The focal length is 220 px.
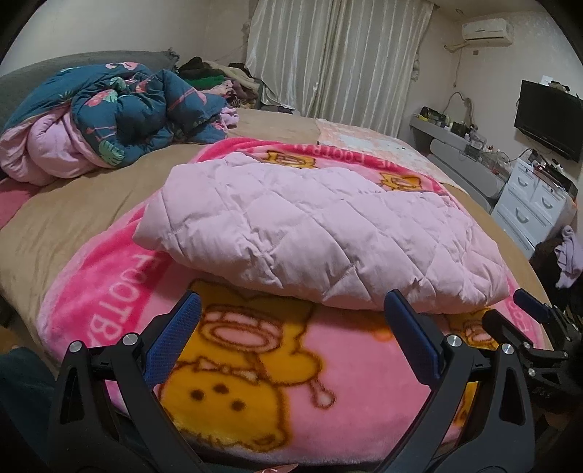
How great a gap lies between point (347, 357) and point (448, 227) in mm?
249

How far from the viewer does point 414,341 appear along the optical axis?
7.7cm

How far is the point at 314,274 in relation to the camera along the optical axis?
0.217 meters

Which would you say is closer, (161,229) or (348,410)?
(348,410)

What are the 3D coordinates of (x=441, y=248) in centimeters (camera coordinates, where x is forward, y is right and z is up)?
(24.6, 19.7, -2.1)

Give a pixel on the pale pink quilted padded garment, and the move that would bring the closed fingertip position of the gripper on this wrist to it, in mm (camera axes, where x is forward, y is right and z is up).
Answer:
(310,233), offset (95, 19, 34)

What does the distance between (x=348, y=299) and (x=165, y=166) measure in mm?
602

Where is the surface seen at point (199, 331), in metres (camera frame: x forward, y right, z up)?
(0.207, -0.097, -0.105)

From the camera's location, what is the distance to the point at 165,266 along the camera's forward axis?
0.872 feet

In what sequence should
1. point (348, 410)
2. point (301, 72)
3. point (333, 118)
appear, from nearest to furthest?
point (348, 410) → point (301, 72) → point (333, 118)

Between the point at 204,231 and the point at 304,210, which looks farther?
the point at 304,210

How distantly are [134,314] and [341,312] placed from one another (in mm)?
246

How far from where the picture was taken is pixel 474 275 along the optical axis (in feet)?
0.776

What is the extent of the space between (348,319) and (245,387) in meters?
0.143

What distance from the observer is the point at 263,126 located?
1.078 meters

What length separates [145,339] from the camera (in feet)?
0.219

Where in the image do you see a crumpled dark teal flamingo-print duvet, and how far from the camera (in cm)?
(120,109), 46.8 cm

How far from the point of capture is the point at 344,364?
202 mm

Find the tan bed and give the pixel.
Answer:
[73,204]

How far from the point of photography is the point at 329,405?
165 mm
